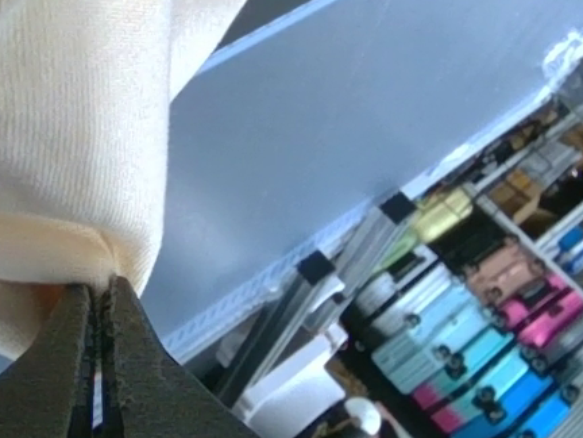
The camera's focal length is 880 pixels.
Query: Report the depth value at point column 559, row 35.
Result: About 81.9 cm
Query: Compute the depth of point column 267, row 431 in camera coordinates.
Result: About 105.1 cm
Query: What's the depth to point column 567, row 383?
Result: About 443.1 cm
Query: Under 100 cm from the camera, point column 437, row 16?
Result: Yep
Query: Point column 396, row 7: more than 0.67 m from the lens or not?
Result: Nope
